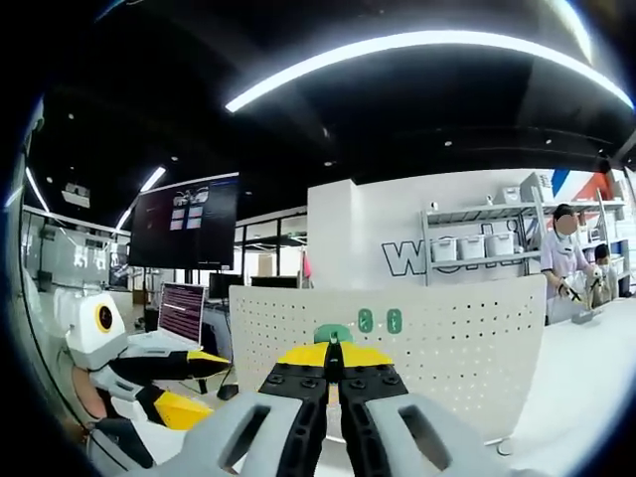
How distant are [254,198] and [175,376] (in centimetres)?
408.4

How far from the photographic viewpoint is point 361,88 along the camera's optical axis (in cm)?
173.0

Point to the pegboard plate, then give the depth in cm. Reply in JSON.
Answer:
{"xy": [397, 338], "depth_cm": 32.1}

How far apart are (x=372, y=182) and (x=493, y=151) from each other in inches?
78.17

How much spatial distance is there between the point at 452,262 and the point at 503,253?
2.111 ft

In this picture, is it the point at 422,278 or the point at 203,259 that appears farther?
the point at 422,278

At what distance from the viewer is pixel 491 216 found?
2122 mm

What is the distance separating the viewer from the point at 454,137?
2130mm

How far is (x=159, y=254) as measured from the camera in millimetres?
636

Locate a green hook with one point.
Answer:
(332, 334)

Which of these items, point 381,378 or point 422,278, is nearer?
point 381,378

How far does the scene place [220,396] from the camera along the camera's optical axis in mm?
459

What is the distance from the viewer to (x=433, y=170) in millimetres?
2698

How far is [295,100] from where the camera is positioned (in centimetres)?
186.6

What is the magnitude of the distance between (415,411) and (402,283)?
9.400ft

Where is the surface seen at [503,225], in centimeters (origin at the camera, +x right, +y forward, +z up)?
(242.7, 219.7, 26.6)

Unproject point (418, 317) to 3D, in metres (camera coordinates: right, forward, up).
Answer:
(0.147, 0.312, -0.122)

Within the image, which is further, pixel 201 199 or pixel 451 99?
pixel 451 99

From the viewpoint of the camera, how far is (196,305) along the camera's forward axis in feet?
2.166
